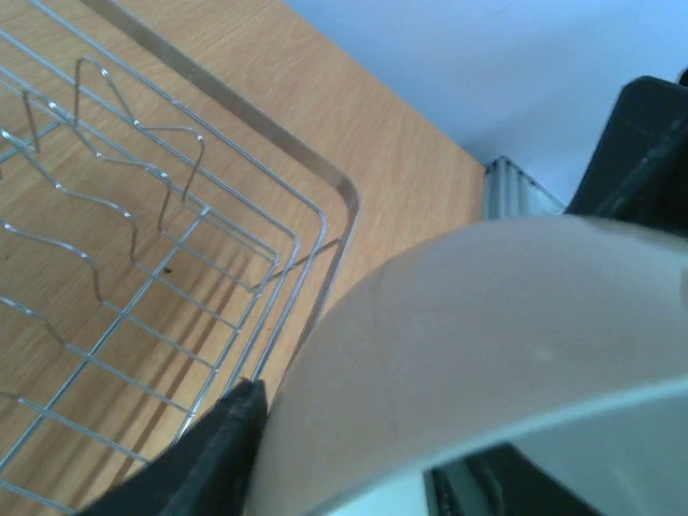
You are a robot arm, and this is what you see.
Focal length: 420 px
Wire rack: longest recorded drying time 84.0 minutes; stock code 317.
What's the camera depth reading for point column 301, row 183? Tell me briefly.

It's about 41.2 cm away.

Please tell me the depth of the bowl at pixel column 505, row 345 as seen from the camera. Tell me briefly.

That's 5.8 cm.

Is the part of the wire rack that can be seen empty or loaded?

The visible part of the rack is empty.

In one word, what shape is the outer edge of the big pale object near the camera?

Curved

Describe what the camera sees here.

A metal wire rack sits on a light wood-grain surface. A pale, rounded object fills much of the lower right, very close to the camera and blurry, with dark gripper parts around it. Beyond the edge of the wooden surface is a plain bluish-white area.

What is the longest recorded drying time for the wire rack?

84.0 minutes

